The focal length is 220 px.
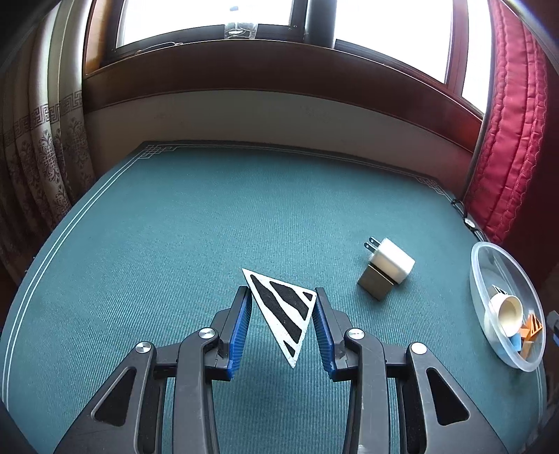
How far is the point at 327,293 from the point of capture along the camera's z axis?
184 millimetres

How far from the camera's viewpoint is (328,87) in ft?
1.129

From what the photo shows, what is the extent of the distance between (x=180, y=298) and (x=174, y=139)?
1.315ft

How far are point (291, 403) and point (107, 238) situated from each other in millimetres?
249

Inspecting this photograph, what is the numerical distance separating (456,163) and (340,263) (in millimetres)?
545

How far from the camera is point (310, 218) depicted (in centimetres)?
26.0

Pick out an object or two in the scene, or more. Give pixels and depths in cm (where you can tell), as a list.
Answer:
- white boxy plug adapter (391, 260): 19.4 cm
- clear plastic round bowl (489, 255)
- green ribbed table mat (175, 244): 20.2 cm
- small tan wooden wedge (526, 350)

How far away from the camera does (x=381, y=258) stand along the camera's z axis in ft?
0.659

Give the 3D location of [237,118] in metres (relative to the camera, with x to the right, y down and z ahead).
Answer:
(-0.088, -0.245, 0.392)

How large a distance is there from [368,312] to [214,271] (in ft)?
0.469

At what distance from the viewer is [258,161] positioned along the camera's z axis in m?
0.359

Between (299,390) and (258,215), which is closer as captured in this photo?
(299,390)

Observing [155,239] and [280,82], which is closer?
[155,239]

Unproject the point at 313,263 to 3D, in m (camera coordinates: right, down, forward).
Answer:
(0.034, 0.027, 0.208)

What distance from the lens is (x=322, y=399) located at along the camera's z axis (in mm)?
116

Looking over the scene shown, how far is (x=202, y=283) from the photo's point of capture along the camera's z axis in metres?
0.176

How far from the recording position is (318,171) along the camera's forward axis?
1.185 ft

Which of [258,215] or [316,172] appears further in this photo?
[316,172]
